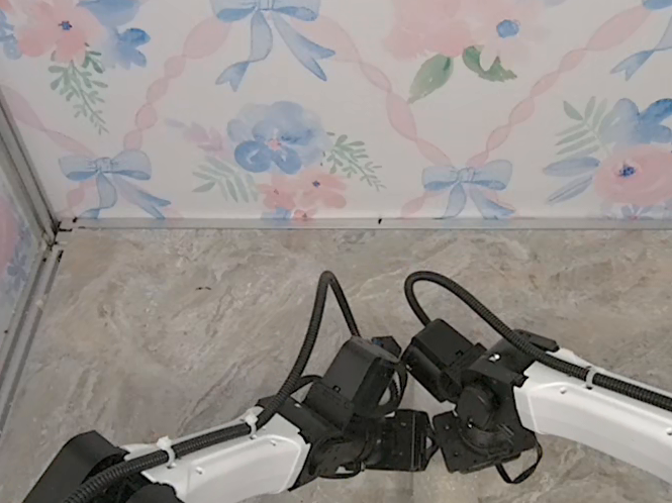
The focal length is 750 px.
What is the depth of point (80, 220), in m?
1.249
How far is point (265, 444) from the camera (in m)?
0.616
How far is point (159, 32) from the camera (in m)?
1.003
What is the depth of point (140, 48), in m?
1.022
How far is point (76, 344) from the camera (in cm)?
108.0
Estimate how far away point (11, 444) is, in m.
0.986
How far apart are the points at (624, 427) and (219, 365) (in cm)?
63.6
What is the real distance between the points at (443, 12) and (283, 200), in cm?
39.7
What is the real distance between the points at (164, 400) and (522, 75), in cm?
67.0
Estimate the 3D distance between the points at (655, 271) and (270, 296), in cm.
59.4
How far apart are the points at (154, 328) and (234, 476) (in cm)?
57.4
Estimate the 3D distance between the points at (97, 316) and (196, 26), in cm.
43.4
